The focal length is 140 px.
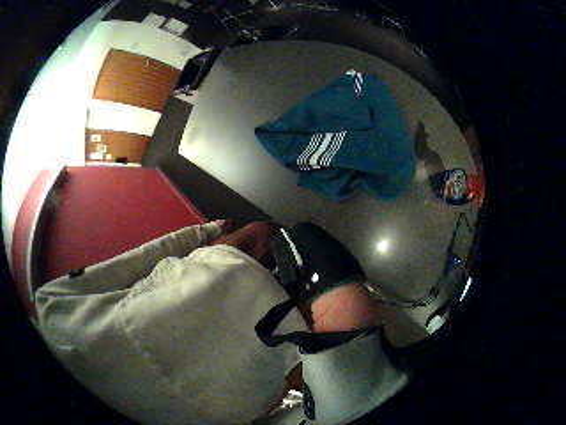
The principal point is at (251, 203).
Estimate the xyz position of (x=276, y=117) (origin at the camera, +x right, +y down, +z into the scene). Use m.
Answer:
(0.072, -0.242, 0.345)

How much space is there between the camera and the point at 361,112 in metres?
0.211

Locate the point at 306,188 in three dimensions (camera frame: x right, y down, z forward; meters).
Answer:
(0.126, -0.033, 0.298)

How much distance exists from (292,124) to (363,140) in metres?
0.165

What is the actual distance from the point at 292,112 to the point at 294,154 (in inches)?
4.44

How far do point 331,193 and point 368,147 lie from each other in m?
0.132

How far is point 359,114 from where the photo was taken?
8.43 inches

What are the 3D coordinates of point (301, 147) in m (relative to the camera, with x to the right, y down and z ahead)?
(0.117, -0.129, 0.294)

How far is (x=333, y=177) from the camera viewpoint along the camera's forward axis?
0.862 feet

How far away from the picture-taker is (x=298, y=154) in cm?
29.9

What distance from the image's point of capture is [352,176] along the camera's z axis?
0.238 m

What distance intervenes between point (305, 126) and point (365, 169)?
0.533 feet

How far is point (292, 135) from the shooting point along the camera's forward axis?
302 mm

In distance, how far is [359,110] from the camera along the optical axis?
21.3cm

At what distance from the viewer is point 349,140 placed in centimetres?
23.9

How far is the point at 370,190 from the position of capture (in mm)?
217
